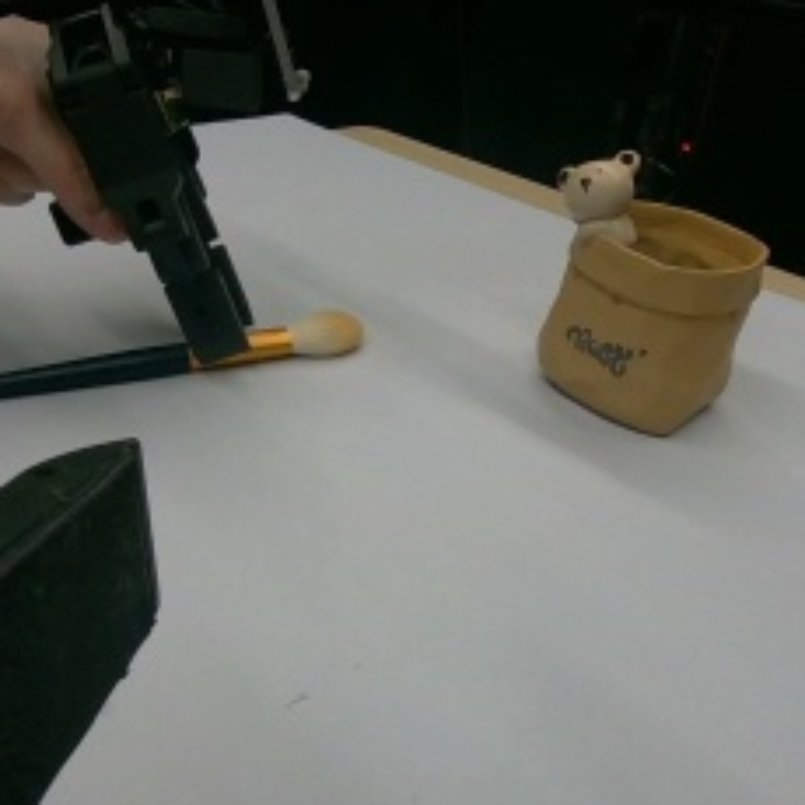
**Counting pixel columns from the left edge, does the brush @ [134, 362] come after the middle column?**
no

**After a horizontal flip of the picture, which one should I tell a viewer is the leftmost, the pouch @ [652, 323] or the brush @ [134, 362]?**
the pouch

